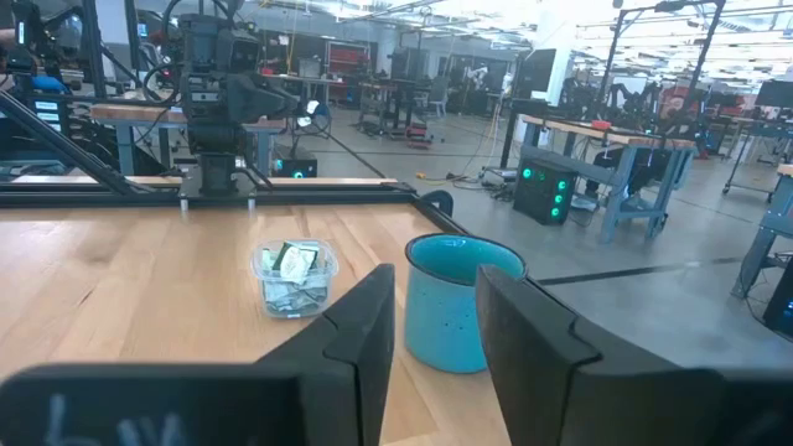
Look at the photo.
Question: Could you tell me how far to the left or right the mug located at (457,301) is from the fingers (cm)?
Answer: Right: 4.0 centimeters

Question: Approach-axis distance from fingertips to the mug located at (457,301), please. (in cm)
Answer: 18.8 centimeters

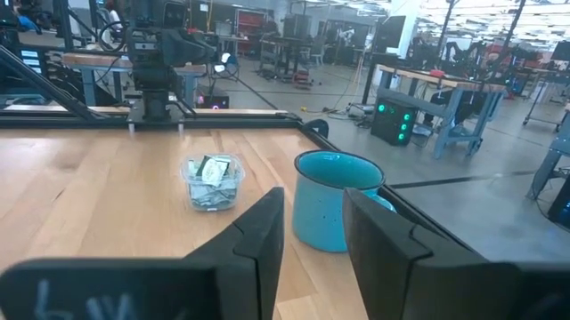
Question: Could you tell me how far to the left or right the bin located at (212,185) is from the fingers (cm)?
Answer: Left: 10.7 centimeters

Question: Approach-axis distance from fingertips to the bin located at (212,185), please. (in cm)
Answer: 25.8 centimeters

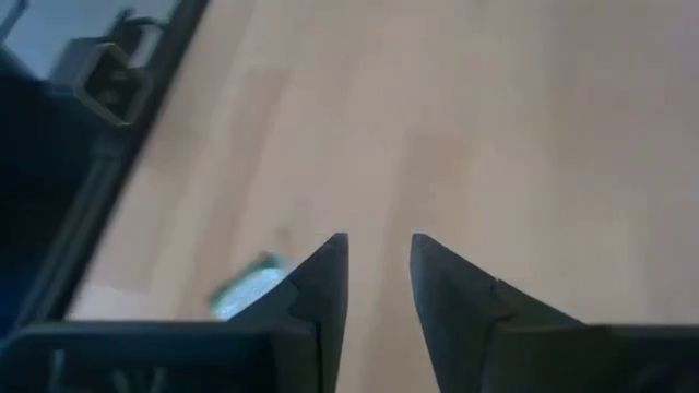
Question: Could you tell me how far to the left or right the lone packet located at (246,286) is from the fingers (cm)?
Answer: Left: 7.0 centimeters

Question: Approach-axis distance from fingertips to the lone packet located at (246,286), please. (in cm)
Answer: 7.8 centimeters

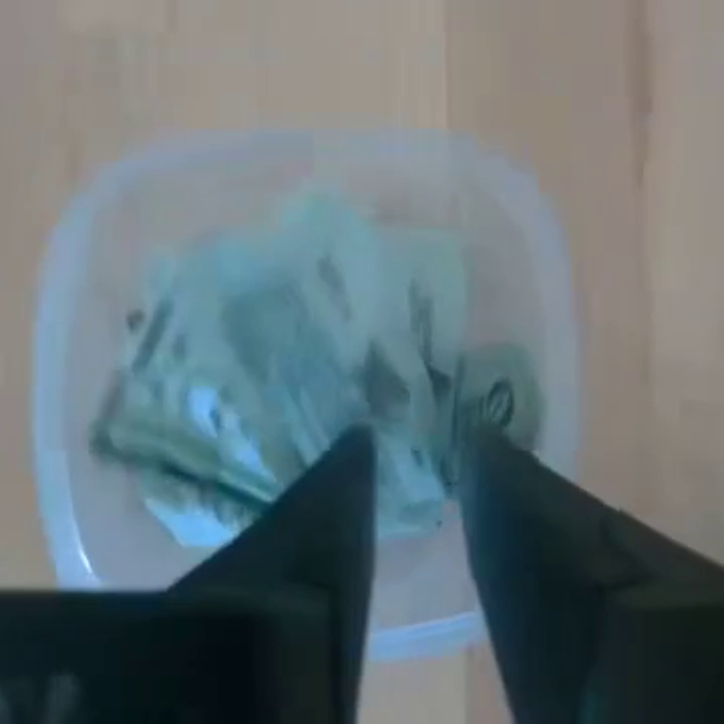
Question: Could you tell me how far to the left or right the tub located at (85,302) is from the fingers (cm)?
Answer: Left: 7.0 centimeters

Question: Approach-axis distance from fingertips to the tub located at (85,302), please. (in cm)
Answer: 5.0 centimeters

